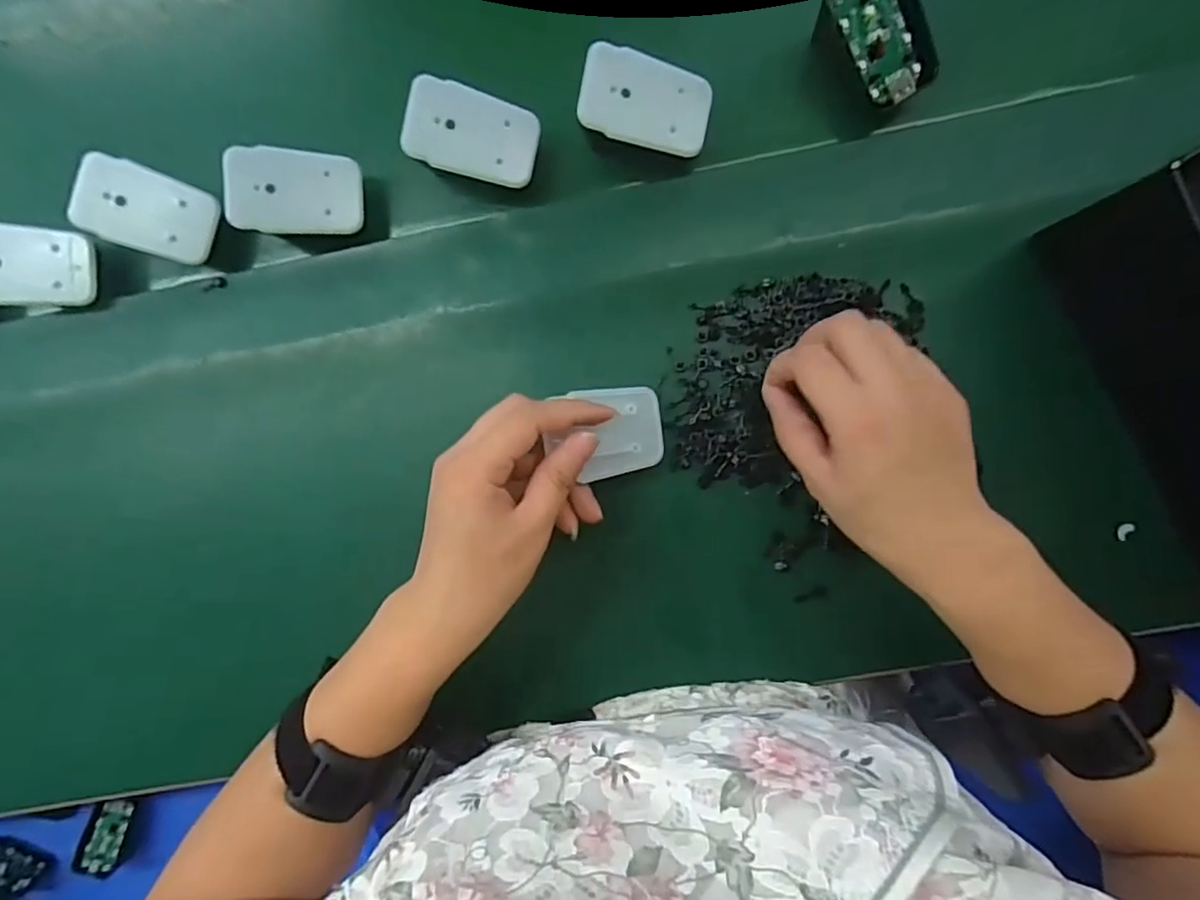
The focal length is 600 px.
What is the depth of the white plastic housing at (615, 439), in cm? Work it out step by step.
Edges: (548, 399), (661, 460)
Real size ≈ 6.7 cm
Size in pixels = √((661 − 548)² + (460 − 399)²) = 128 px
Distance from the camera = focal length × real size / size in pixels = 600 × 6.7 / 128 = 31.4 cm
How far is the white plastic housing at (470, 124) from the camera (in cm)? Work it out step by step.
Edges: (404, 112), (538, 148)
Real size ≈ 7.4 cm
Size in pixels = √((538 − 404)² + (148 − 112)²) = 139 px
Distance from the camera = focal length × real size / size in pixels = 600 × 7.4 / 139 = 31.9 cm
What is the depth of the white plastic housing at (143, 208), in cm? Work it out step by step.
Edges: (72, 186), (216, 231)
Real size ≈ 8.4 cm
Size in pixels = √((216 − 72)² + (231 − 186)²) = 151 px
Distance from the camera = focal length × real size / size in pixels = 600 × 8.4 / 151 = 33.4 cm
